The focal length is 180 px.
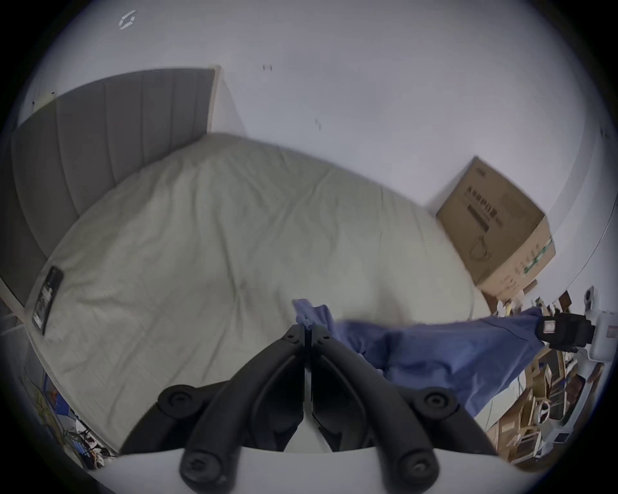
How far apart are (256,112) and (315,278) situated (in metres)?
0.893

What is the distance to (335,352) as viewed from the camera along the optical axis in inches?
2.87

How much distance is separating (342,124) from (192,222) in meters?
0.817

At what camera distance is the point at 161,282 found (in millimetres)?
245

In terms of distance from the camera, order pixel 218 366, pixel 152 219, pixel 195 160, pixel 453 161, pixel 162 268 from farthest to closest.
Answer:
pixel 453 161 → pixel 195 160 → pixel 152 219 → pixel 162 268 → pixel 218 366

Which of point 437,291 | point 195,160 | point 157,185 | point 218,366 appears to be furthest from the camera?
point 195,160

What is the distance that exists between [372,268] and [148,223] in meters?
0.550

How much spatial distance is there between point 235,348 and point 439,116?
1218 mm

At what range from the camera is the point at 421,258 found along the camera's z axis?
56.4 cm

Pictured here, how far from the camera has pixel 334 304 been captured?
13.33 inches

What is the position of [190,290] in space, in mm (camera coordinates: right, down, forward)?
(-198, 72, 260)

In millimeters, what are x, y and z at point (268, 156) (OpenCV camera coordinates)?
(-175, -396, 714)

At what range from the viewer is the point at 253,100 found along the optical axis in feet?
2.291

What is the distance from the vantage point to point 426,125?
0.687 m

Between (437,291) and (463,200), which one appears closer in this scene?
(437,291)

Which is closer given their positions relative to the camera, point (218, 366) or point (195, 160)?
point (218, 366)

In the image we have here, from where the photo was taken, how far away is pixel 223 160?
0.580m

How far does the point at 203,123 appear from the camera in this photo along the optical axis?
0.687 meters

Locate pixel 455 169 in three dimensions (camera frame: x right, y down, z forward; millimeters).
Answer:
(895, -479, 815)

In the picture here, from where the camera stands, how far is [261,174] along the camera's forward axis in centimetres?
57.9

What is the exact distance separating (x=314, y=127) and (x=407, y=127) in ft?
1.589
